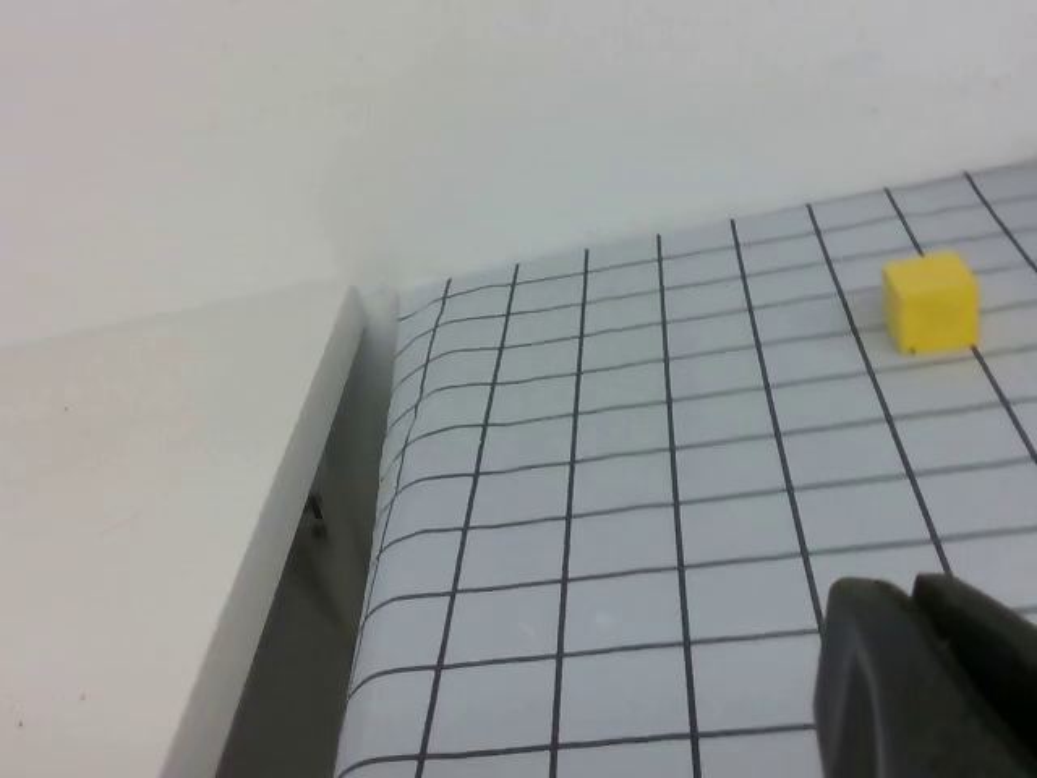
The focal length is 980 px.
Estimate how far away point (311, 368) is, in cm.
60.5
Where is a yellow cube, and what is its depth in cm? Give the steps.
Location: (930, 302)
Edge pixels: (931, 255), (931, 354)
Apparent size = 354 - 255 = 99 px
Real size ~ 4.8 cm
Distance from the camera = focal length * real size / apparent size = 980 * 4.8 / 99 = 47.5 cm
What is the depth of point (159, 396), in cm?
62.2
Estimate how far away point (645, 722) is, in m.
0.340
